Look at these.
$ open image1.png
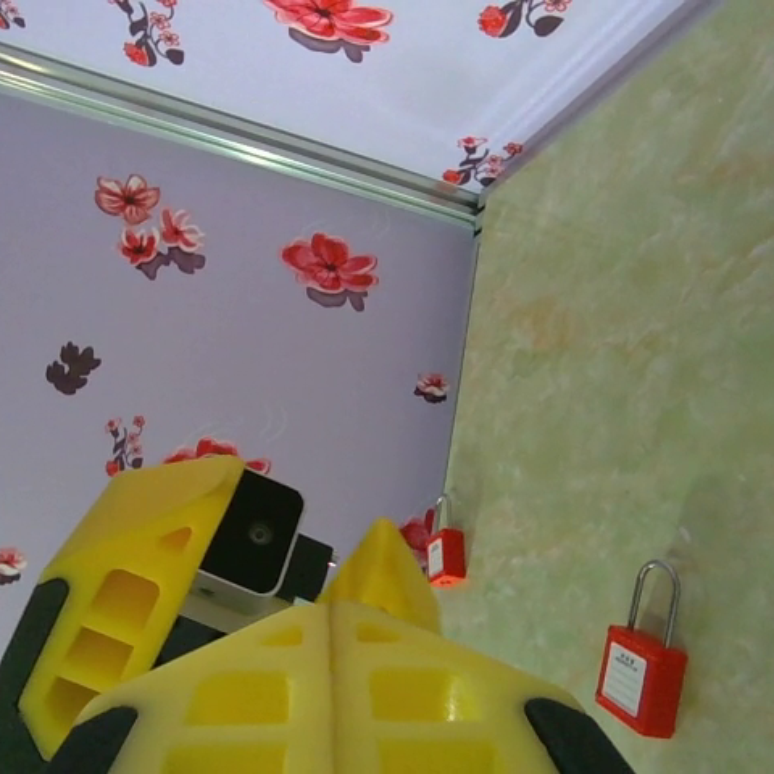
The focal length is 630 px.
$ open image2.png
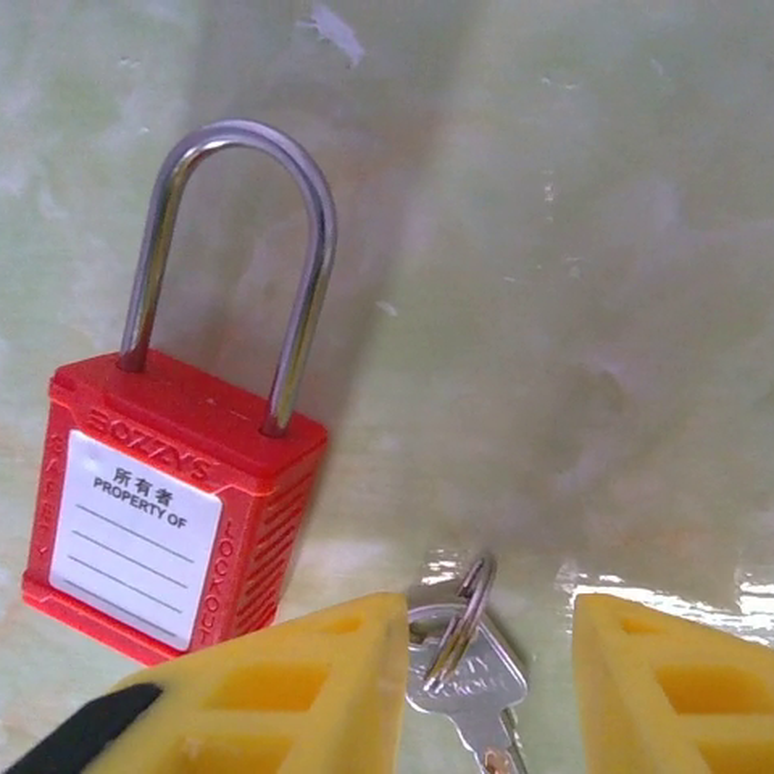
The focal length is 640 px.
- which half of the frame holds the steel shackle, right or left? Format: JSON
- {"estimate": "left"}
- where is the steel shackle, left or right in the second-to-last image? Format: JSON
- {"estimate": "right"}
